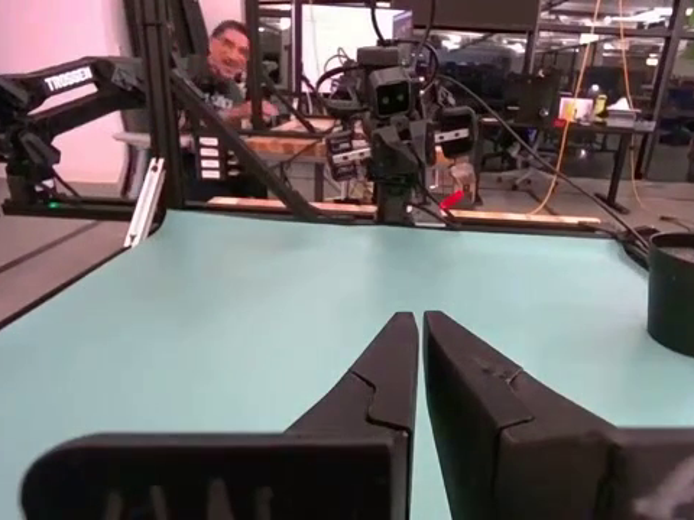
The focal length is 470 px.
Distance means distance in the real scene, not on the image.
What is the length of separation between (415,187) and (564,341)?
360 millimetres

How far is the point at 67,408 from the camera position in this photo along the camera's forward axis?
1.147ft

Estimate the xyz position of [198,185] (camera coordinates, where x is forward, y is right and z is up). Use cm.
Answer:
(81.8, -24.9, 12.6)

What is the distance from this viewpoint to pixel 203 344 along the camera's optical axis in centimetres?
43.0

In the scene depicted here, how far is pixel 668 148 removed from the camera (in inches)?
179.56

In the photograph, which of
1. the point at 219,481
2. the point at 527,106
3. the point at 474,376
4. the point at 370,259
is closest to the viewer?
the point at 219,481

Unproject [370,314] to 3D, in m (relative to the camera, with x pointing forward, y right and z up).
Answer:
(0.486, 0.025, -0.056)

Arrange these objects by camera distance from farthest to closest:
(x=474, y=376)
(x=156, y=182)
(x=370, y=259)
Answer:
(x=156, y=182) > (x=370, y=259) > (x=474, y=376)

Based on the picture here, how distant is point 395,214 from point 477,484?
69.6cm

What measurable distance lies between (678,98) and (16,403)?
5.350 m

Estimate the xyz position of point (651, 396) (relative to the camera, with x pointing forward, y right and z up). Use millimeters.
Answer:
(360, 247, -111)

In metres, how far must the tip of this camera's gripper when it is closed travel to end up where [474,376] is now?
0.036

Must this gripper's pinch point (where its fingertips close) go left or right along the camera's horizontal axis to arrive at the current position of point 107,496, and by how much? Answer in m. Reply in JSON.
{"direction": "left", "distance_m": 0.038}

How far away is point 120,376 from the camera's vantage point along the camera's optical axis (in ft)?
1.261

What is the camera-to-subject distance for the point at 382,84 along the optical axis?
533mm

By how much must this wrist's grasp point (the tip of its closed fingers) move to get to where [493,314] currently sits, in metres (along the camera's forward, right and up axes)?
(0.382, 0.137, -0.039)

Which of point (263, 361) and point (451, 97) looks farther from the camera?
point (451, 97)

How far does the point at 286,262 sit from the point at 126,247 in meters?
0.224

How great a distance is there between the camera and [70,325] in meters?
0.460

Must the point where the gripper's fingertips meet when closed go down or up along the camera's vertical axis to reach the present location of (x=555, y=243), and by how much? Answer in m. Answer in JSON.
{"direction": "up", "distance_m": 0.044}

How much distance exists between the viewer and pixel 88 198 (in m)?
0.812

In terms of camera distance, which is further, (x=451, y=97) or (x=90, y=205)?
(x=90, y=205)

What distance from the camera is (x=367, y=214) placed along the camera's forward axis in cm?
78.7

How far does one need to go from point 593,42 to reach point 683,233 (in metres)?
4.385

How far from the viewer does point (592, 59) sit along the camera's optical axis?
13.270 ft

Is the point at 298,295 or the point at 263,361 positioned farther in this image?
the point at 298,295

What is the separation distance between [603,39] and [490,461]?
493.6 cm
